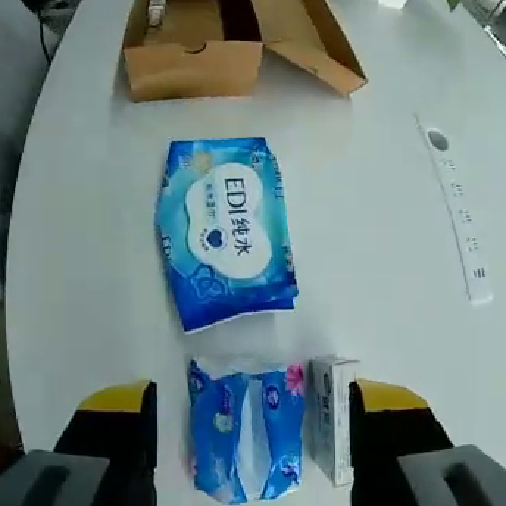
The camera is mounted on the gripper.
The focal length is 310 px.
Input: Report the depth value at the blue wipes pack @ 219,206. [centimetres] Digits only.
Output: 28.2
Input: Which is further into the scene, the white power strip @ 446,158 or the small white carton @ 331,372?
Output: white power strip
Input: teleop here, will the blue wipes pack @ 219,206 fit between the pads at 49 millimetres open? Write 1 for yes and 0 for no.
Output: 0
